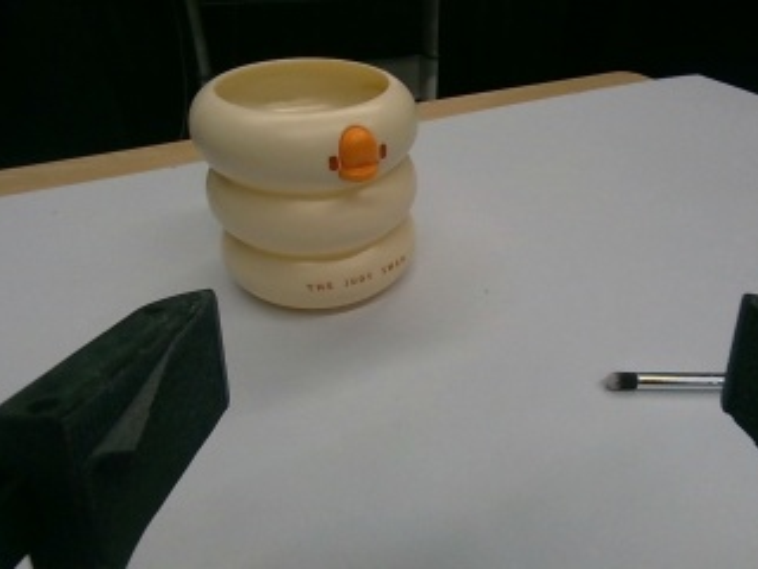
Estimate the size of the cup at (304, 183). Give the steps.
Physical size ~ 12.9 cm
Endpoints: (304, 58), (304, 309)
Size in pixels = 309 - 58 = 251 px
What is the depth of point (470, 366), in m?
0.235
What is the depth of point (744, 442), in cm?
20.8
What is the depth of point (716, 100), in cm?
54.7
